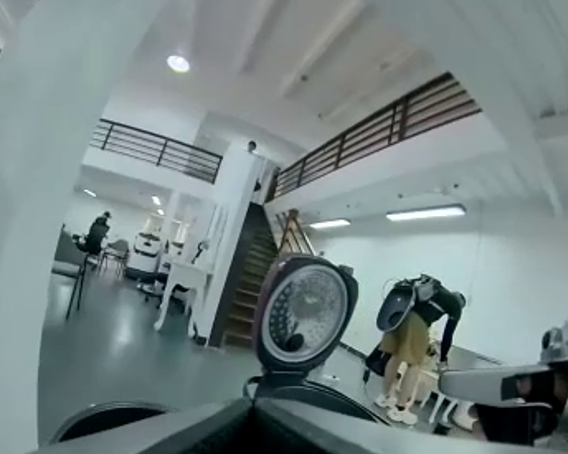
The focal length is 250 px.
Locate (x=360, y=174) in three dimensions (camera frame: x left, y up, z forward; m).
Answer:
(-1.061, 0.745, 3.488)

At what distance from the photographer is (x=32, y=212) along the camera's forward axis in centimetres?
38.3

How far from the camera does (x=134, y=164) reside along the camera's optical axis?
513.2 centimetres

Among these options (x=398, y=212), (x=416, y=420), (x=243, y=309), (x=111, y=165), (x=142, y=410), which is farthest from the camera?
(x=111, y=165)

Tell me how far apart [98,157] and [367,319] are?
6419mm

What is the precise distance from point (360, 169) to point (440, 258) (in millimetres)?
1640

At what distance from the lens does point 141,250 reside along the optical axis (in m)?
4.439

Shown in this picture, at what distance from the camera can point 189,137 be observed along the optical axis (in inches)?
225.58

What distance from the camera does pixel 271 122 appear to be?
20.557 ft

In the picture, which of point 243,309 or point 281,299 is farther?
point 243,309

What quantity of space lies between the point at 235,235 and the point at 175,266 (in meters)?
0.733

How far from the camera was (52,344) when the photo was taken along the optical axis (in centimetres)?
124.1

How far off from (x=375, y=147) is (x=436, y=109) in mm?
1012

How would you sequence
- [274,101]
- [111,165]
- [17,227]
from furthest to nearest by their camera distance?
[274,101] > [111,165] > [17,227]

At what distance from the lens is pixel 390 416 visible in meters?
1.736

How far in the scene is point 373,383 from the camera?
2605mm

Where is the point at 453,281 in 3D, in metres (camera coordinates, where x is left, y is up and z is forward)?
(-2.229, -0.619, 2.947)

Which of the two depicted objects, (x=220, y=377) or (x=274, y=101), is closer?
(x=220, y=377)

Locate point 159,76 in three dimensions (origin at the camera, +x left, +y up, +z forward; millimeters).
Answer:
(2726, 3629, 5103)

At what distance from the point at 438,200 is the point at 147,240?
504.0 centimetres

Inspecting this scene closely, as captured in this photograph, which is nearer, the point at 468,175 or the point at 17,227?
the point at 17,227

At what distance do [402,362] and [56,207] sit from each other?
9.008ft

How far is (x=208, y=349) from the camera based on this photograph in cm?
223.6
